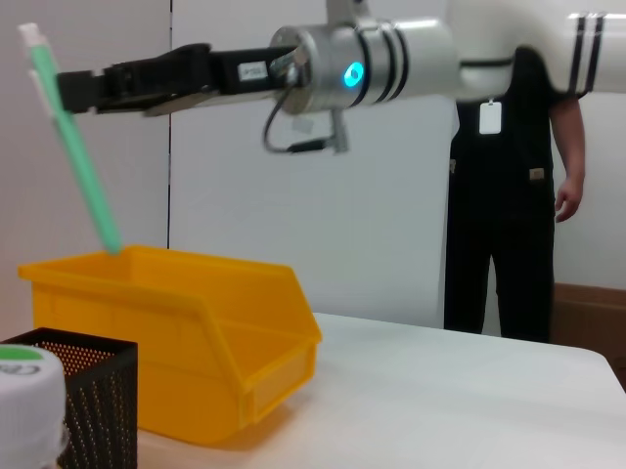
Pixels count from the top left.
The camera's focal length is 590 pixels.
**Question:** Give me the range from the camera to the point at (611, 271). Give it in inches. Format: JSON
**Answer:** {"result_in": 100.7}

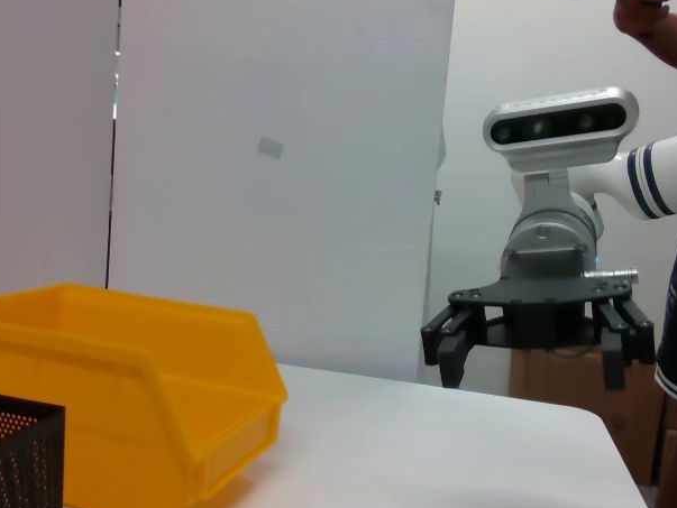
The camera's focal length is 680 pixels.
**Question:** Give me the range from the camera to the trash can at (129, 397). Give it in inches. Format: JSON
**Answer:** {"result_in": 16.5}

